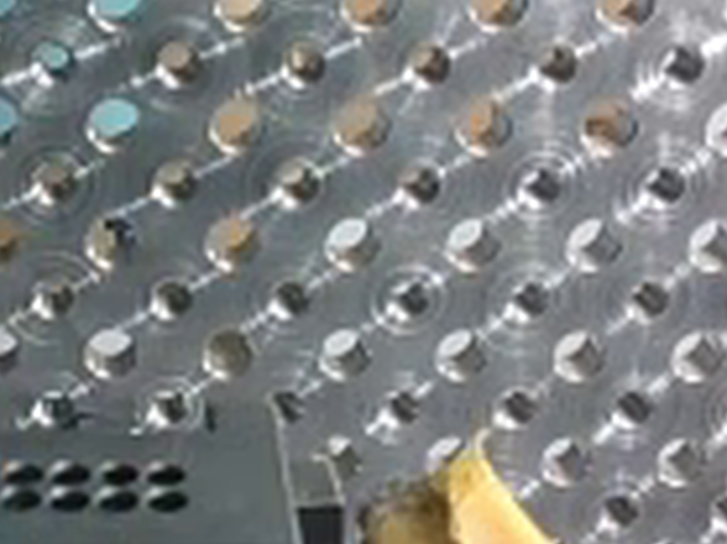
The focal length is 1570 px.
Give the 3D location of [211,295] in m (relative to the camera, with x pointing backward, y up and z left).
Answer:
(-0.266, -0.004, 0.025)

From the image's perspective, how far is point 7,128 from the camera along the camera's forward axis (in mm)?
251

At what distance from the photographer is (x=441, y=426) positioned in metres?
0.28

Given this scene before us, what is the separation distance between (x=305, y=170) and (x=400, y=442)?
0.05m

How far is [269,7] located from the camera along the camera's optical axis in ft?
0.83

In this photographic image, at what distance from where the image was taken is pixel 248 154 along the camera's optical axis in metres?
0.26

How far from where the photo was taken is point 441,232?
270 mm

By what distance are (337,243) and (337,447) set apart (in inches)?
1.47

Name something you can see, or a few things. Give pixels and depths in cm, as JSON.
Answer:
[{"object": "dark connector", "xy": [23, 530], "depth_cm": 11.7}]

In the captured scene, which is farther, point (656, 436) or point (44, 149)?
point (656, 436)

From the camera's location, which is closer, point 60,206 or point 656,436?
point 60,206

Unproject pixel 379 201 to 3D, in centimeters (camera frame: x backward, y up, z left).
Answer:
(-26.6, 1.2, -0.2)

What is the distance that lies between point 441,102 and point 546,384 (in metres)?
0.06

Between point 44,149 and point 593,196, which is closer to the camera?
point 44,149

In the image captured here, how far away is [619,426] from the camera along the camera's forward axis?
28.8cm

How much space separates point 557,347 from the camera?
0.29 metres

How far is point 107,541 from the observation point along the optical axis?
11.7 centimetres

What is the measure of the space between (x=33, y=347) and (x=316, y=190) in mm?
55
